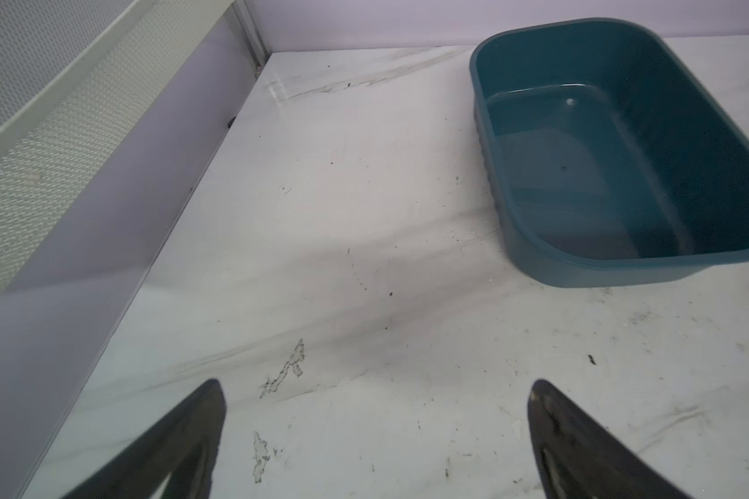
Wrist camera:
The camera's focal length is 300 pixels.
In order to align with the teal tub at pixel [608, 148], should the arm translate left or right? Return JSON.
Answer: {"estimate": "right"}
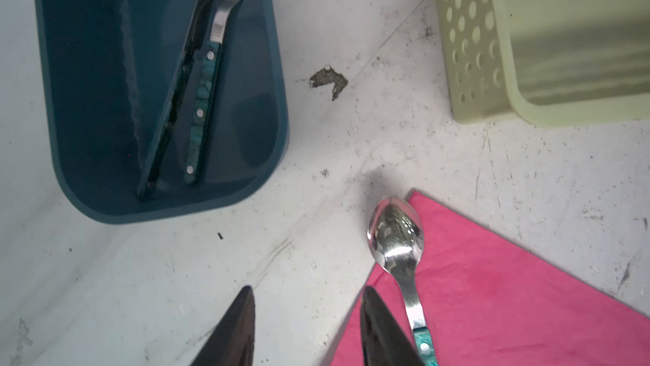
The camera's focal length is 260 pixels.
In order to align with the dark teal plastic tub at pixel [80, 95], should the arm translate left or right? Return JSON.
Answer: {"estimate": "left"}
